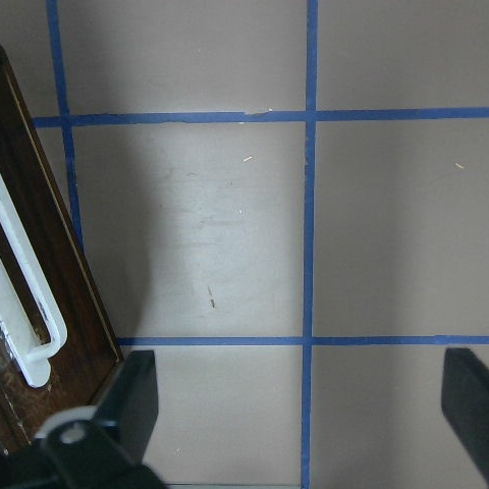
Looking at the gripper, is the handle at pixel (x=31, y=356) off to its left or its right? Going by the photo, left.
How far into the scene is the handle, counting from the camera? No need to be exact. 34 centimeters from the camera.
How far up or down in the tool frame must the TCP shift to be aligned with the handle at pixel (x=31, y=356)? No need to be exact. Shift 8 centimeters down.
